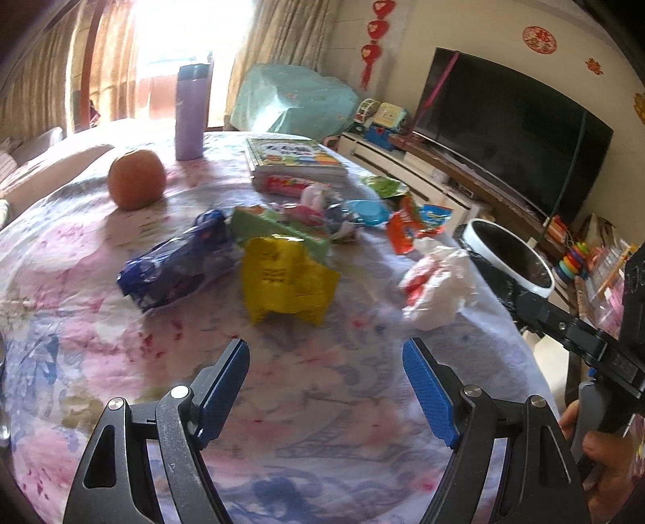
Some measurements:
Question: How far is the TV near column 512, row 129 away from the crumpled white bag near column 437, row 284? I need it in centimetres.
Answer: 139.4

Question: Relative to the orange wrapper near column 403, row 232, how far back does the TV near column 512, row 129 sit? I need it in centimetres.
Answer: 58.8

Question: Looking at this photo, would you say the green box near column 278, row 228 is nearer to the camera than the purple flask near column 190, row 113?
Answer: Yep

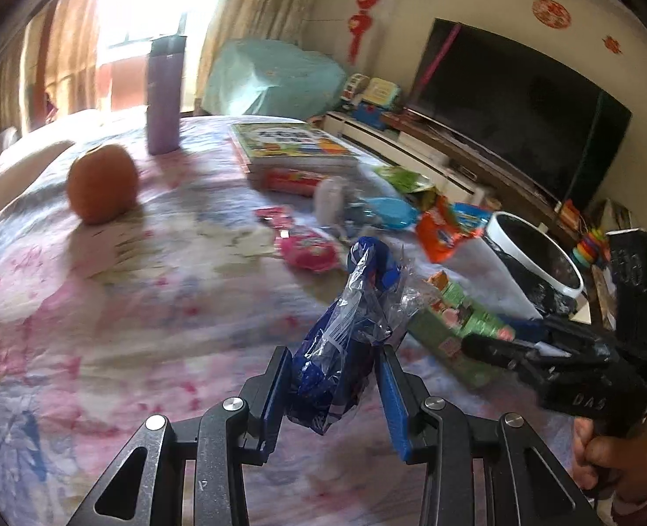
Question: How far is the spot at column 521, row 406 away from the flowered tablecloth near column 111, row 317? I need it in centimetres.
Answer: 35.4

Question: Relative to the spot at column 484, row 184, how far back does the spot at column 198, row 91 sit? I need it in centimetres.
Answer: 59.8

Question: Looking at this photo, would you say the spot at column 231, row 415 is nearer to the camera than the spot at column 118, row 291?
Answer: Yep

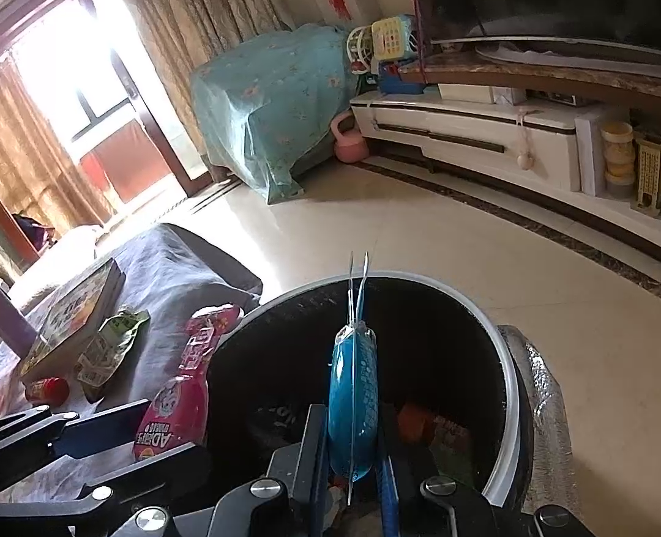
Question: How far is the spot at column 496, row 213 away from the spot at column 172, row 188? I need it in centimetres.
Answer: 261.8

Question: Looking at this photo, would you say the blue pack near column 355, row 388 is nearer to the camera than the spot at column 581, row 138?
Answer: Yep

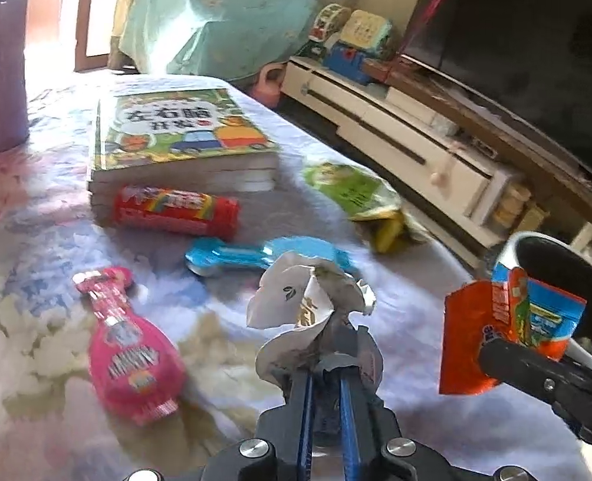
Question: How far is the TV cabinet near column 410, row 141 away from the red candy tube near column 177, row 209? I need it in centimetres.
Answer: 122.0

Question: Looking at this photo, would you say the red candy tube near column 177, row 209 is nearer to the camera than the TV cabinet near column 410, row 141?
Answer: Yep

